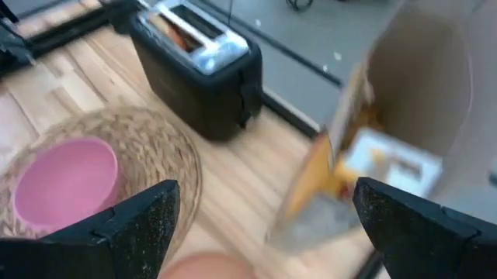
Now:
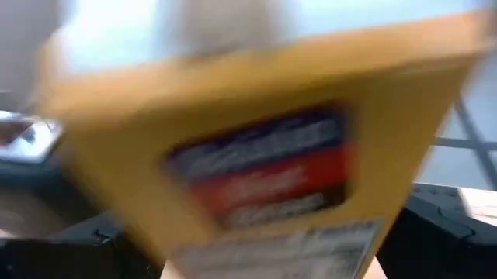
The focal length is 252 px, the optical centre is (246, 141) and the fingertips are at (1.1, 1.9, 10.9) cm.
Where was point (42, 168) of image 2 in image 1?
[209, 79]
